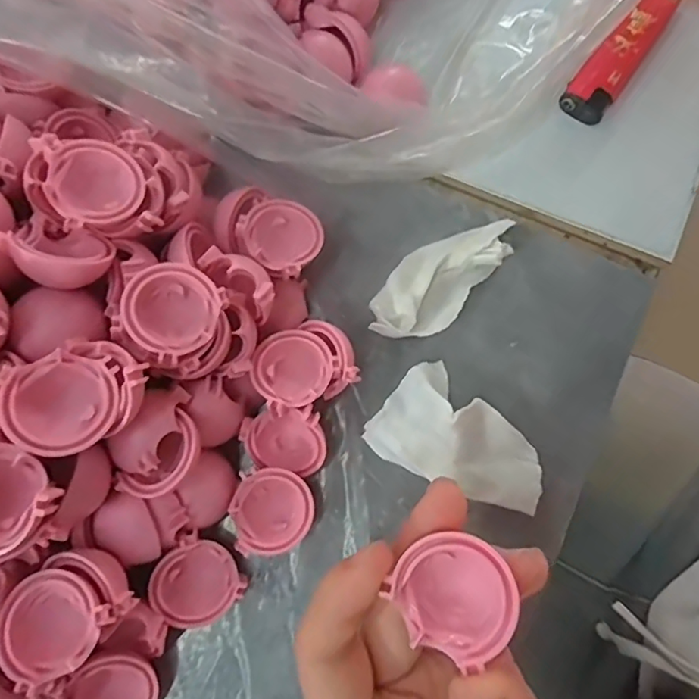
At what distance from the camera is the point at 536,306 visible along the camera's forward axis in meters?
0.220

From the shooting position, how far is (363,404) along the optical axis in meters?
0.217

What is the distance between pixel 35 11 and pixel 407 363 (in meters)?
0.182

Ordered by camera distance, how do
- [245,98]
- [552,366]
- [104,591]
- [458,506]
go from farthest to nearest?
[552,366] > [245,98] > [104,591] > [458,506]

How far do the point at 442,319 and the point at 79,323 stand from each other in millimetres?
130

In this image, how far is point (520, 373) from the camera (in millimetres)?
217

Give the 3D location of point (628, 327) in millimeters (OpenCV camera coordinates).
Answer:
(113, -9, 215)

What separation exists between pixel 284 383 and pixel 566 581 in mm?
283

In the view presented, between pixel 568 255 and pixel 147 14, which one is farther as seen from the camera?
pixel 568 255

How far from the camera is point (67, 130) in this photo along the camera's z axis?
0.204 m

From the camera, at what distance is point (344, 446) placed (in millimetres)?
211

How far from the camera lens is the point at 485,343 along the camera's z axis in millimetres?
219

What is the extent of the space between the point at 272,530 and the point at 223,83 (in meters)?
0.163

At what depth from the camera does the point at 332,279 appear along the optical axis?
0.741 feet

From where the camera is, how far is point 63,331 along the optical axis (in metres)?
0.170

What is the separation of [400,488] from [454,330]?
0.218ft

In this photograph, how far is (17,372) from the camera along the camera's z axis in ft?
0.511

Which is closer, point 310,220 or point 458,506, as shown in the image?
point 458,506

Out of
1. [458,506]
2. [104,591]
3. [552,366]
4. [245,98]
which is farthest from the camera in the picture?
[552,366]

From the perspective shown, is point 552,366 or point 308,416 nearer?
point 308,416

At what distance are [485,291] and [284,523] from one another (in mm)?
121

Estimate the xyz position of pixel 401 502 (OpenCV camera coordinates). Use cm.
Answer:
(2.0, 5.8, 20.8)

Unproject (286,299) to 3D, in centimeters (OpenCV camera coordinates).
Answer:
(-2.5, -2.0, 21.7)
